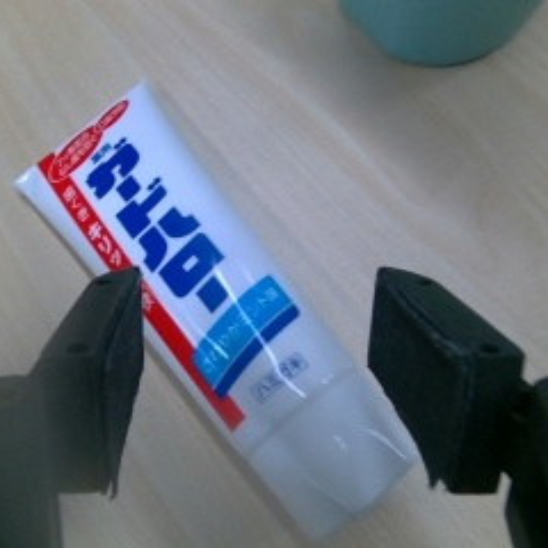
Tell me the distance from the viewpoint to the white plastic toothpaste tube. [centimeters] Number only.
Answer:
15.6
I'm about to grab the white plastic toothpaste tube. How wide is it? [centimeters] Number only.
Answer:
4.0
Tell me how far into the scene the teal mug sits, measured from the camera. [centimeters] Number only.
Answer:
16.5
If I drew a straight line from the teal mug @ [437, 33] to the white plastic toothpaste tube @ [124, 195], how long would it be? [centimeters] Number only.
Answer:
11.7
